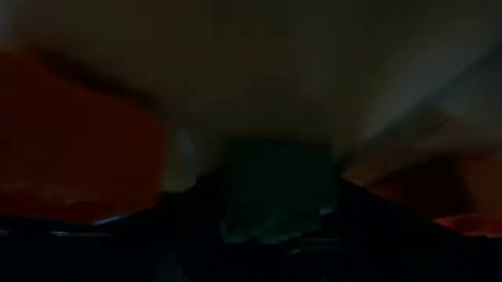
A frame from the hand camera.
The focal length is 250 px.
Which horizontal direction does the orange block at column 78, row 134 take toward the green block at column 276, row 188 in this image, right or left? right
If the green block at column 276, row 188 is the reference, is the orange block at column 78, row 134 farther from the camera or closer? closer
